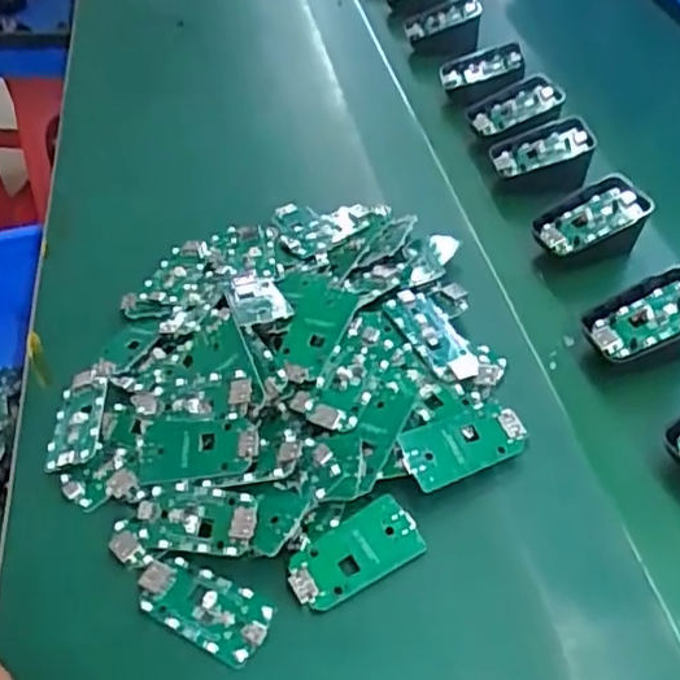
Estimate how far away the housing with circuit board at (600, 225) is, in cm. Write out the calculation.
Opposite edges: (544, 251), (650, 198)
Real size ≈ 7.8 cm
Size in the image = √((650 − 544)² + (251 − 198)²) = 119 px
Focal length ≈ 760 px
Depth = focal length × real size ÷ size in the image = 760 × 7.8 ÷ 119 = 49.8 cm
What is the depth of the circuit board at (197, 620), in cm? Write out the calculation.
Opposite edges: (143, 568), (263, 643)
Real size ≈ 6.4 cm
Size in the image = √((263 − 143)² + (643 − 568)²) = 142 px
Depth = focal length × real size ÷ size in the image = 760 × 6.4 ÷ 142 = 34.3 cm
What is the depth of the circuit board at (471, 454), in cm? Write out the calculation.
Opposite edges: (404, 468), (519, 417)
Real size ≈ 6.2 cm
Size in the image = √((519 − 404)² + (468 − 417)²) = 126 px
Depth = focal length × real size ÷ size in the image = 760 × 6.2 ÷ 126 = 37.4 cm
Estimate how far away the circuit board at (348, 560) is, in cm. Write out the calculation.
Opposite edges: (292, 590), (412, 517)
Real size ≈ 6.5 cm
Size in the image = √((412 − 292)² + (590 − 517)²) = 140 px
Depth = focal length × real size ÷ size in the image = 760 × 6.5 ÷ 140 = 35.3 cm
